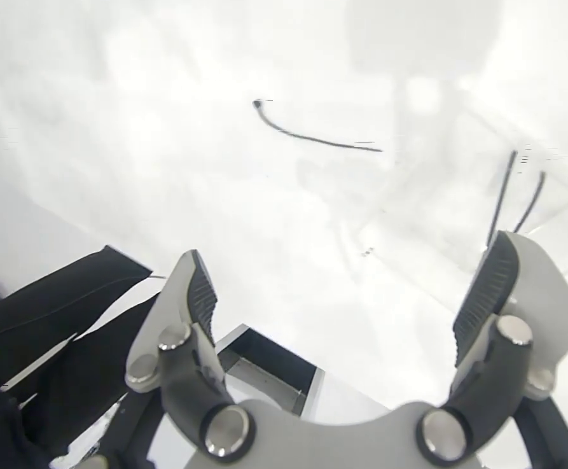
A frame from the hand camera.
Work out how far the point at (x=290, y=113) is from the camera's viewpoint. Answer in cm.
18.8
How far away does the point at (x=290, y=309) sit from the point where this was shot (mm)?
315
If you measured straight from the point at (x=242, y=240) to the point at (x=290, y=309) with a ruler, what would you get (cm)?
9.4
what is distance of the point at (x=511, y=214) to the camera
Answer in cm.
14.8
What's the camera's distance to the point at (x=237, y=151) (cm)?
22.9
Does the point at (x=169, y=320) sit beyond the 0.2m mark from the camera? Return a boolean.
False
